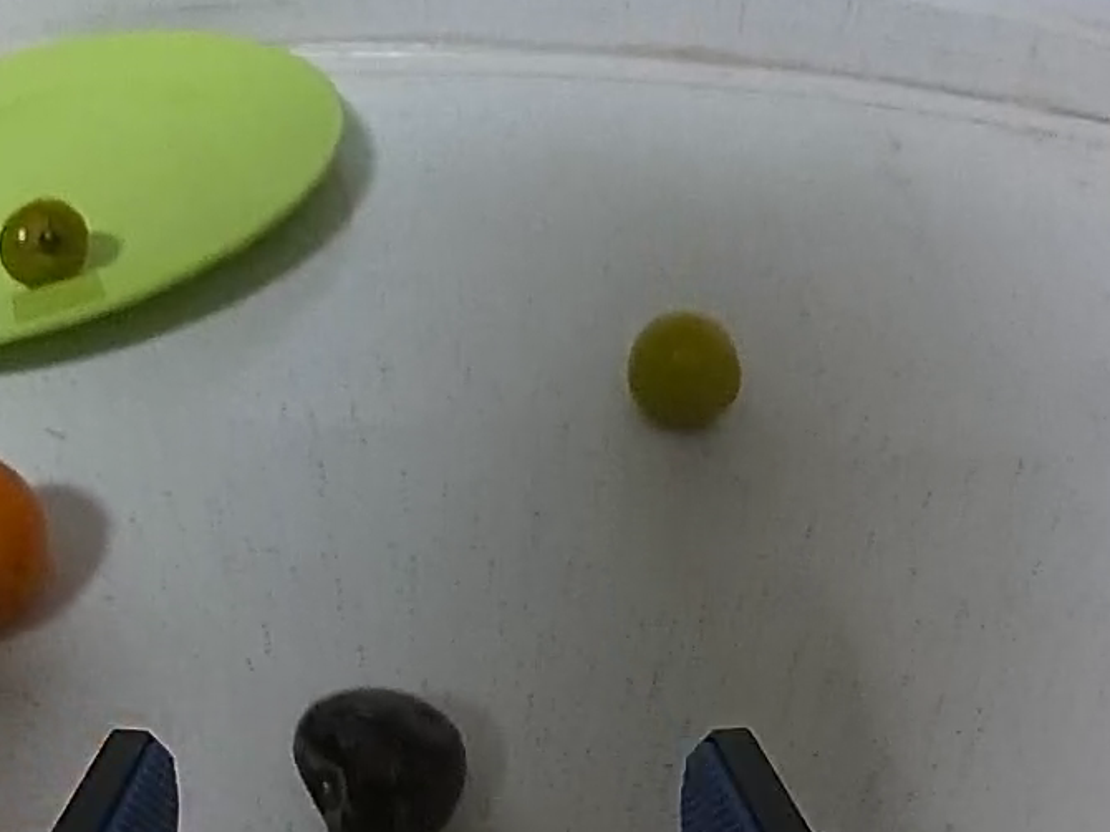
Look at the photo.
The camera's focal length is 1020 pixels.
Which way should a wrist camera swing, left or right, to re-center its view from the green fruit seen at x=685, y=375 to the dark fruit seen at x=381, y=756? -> Left.
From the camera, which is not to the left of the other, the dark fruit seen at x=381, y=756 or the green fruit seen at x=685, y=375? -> The green fruit.
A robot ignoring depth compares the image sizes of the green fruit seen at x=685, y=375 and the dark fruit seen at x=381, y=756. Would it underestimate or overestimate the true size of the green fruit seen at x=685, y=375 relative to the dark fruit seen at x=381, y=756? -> Underestimate.
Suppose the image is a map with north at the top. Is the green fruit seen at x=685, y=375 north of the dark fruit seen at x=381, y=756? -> Yes.
